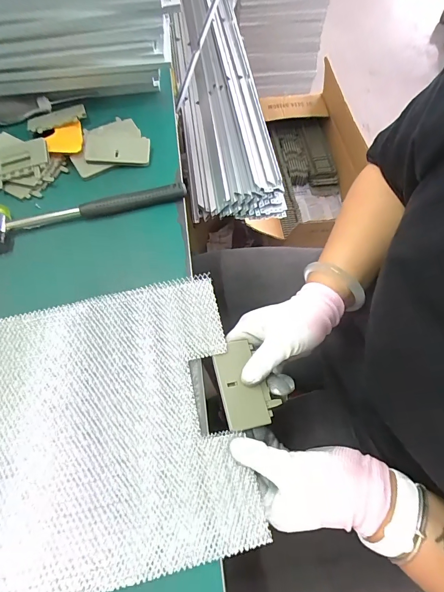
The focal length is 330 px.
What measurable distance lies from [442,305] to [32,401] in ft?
1.17

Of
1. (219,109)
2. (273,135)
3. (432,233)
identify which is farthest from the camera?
(273,135)

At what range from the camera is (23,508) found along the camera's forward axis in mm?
277

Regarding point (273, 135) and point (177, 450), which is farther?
point (273, 135)

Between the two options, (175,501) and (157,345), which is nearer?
(175,501)

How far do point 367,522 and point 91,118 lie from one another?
0.60 metres

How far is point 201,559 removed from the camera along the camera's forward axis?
0.26 m

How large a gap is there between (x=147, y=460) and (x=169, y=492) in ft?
0.10

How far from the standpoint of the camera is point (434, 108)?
25.1cm

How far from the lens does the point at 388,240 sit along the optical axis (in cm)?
37.2

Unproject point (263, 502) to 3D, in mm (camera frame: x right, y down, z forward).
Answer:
(36, 179, 289)

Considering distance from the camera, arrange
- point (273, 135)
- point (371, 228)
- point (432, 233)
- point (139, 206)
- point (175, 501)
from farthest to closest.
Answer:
point (273, 135) → point (139, 206) → point (371, 228) → point (175, 501) → point (432, 233)

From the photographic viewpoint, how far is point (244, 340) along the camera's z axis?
0.35 metres

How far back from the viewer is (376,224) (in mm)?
376

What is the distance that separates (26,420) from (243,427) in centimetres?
20.1

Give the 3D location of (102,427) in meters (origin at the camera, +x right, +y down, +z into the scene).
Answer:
(-0.108, 0.120, 0.304)

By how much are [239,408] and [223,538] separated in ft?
0.34

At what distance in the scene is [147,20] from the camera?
42.1 centimetres

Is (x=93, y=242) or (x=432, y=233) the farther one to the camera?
(x=93, y=242)

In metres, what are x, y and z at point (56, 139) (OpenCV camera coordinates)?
(-0.228, -0.215, 0.459)

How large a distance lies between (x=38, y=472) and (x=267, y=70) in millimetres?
1665

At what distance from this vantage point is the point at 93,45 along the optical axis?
0.43 m

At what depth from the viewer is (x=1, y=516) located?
0.27 m
